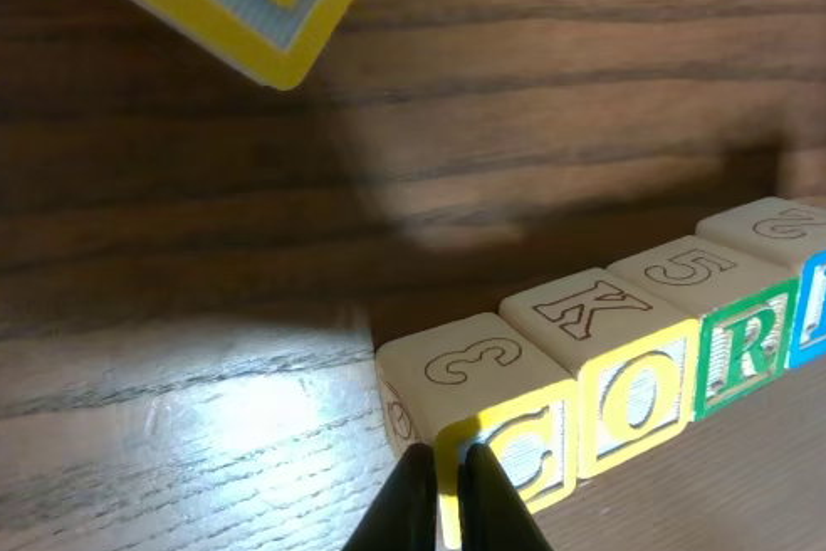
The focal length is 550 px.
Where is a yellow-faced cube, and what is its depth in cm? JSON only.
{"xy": [474, 388], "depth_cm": 9.8}
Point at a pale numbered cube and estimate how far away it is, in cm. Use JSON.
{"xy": [608, 330], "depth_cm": 10.8}
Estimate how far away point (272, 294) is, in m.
0.101
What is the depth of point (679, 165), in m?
0.132
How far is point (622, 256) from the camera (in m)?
0.135
